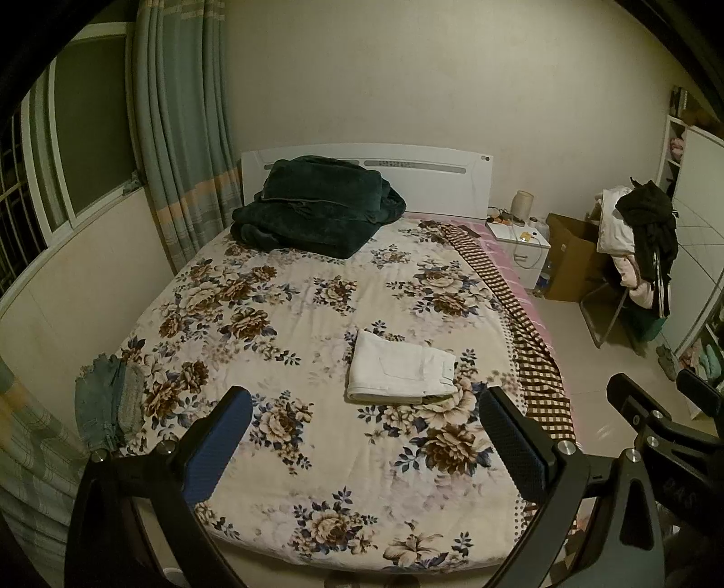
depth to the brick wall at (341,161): Can't see any brick wall.
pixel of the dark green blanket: (317,204)
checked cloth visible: Yes.
